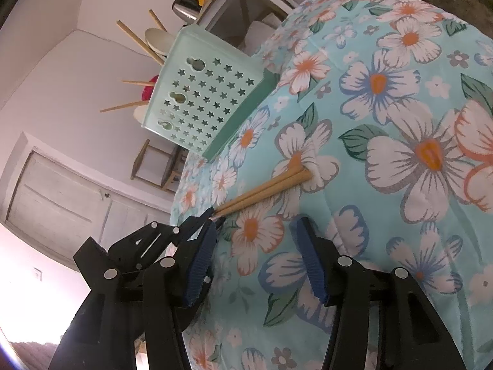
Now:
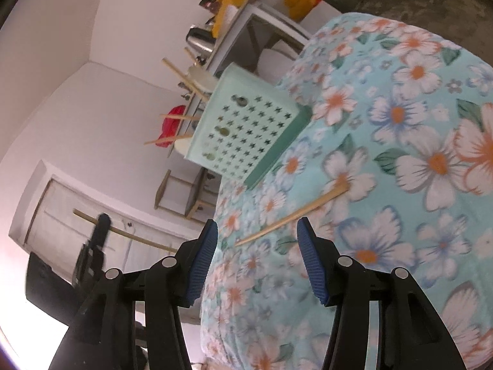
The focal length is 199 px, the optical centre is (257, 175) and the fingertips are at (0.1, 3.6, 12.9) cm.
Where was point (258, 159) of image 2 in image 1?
[217, 129]
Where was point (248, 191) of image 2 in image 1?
[207, 165]
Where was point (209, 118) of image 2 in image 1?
[164, 83]
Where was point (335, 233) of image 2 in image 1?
[284, 229]
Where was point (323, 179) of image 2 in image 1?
[276, 157]
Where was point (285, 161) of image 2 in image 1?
[241, 133]
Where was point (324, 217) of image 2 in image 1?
[272, 207]
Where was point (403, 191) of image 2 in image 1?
[374, 188]
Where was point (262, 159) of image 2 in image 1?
[221, 130]
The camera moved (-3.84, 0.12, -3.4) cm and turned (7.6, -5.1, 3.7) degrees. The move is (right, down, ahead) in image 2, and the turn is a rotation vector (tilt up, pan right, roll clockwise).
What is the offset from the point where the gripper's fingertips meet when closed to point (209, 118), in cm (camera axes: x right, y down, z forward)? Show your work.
Same point in image 1: (164, 83)
Lens distortion: too large to triangulate
Depth by eye ≈ 28.1 cm
Right of the camera ≈ -7.1 cm
Down from the camera ≈ -8.5 cm
From the fingertips = (right, down, depth) − fingertips = (-7.1, -8.5, 28.1) − (0.1, 3.6, 12.9) = (-7.2, -12.1, 15.2) cm
Between the fingers? no
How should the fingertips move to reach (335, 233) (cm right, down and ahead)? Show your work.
Same point in image 1: (284, 229)
Lens distortion: too large to triangulate
Depth by eye ≈ 15.7 cm
Right of the camera ≈ 6.7 cm
Down from the camera ≈ 5.0 cm
From the fingertips = (right, down, depth) − fingertips = (6.7, 5.0, 15.7) − (0.1, 3.6, 12.9) = (6.6, 1.4, 2.8) cm
Between the fingers? no
